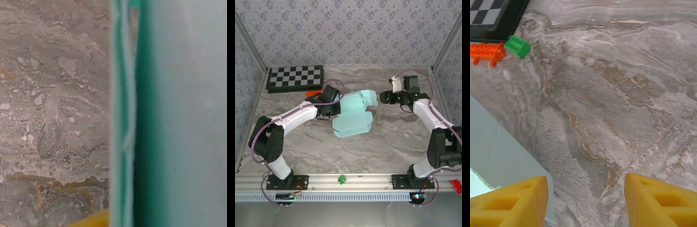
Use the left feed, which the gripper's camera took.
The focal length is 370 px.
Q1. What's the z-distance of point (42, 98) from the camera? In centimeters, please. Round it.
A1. 18

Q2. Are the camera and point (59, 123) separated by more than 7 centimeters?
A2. yes

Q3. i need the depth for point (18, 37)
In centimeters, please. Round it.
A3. 18

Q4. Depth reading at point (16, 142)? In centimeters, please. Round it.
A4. 18

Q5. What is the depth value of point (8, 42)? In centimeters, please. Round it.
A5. 17

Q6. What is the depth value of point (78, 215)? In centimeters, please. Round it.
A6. 19

